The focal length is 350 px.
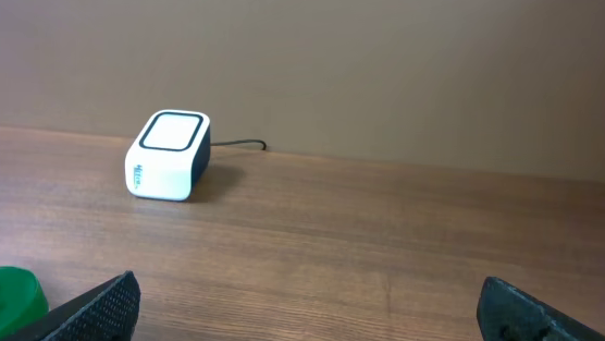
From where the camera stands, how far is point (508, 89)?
558 mm

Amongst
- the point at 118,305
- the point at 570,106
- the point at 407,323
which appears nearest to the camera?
the point at 118,305

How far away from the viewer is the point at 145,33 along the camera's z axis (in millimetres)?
574

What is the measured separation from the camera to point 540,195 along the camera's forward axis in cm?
55.6

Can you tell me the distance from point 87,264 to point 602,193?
2.461ft

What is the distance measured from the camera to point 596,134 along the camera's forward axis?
1.888 ft

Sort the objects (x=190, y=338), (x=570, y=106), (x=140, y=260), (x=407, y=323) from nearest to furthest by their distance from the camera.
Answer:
1. (x=190, y=338)
2. (x=407, y=323)
3. (x=140, y=260)
4. (x=570, y=106)

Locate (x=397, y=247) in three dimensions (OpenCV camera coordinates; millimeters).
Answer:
(112, 91, 415)

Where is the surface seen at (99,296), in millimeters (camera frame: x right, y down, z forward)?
(-45, 28, 79)

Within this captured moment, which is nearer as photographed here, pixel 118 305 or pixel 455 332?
pixel 118 305

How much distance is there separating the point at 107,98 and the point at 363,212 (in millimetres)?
497

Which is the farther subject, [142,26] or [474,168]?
[474,168]

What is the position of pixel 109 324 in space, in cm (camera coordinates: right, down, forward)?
(-4.5, 3.6, 8.3)

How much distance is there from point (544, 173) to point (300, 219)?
0.466 m

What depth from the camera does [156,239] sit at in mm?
403

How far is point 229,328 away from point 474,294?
0.243 m

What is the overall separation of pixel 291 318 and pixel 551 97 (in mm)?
539

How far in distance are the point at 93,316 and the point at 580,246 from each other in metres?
0.543

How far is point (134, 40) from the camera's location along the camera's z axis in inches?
22.91

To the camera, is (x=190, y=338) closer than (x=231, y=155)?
Yes

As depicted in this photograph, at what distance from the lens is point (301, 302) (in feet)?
1.093

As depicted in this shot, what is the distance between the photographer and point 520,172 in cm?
62.1

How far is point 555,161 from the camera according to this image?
0.604 metres
